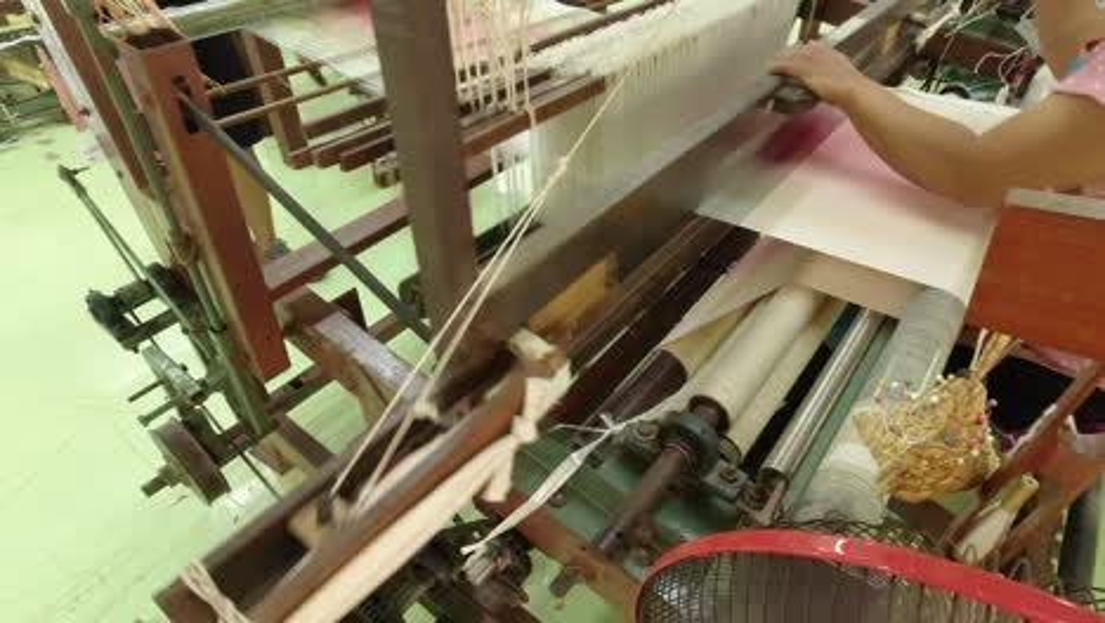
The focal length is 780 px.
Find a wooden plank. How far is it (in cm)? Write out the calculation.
Location: (208, 201)
Endpoints: (152, 48), (272, 376)
Size in pixels = √((272 − 152)² + (376 − 48)²) = 349 px
True size ≈ 58.7 cm
Depth = focal length × true size ÷ size in pixels = 780 × 58.7 ÷ 349 = 131.2 cm
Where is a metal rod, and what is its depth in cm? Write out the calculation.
Location: (305, 218)
Endpoints: (180, 97), (428, 338)
Size in pixels = √((428 − 180)² + (338 − 97)²) = 346 px
True size ≈ 54.4 cm
Depth = focal length × true size ÷ size in pixels = 780 × 54.4 ÷ 346 = 122.6 cm
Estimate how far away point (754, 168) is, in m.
1.555
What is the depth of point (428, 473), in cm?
78.7
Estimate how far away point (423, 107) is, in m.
0.844
